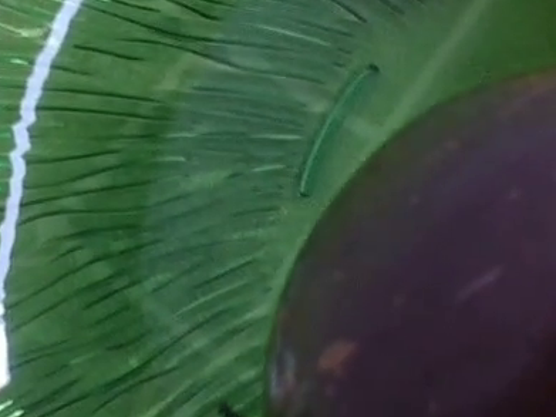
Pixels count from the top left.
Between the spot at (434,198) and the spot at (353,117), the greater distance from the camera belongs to the spot at (353,117).
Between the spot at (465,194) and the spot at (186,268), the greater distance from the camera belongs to the spot at (186,268).
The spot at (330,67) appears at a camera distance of 9in.
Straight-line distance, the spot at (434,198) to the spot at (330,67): 5in.
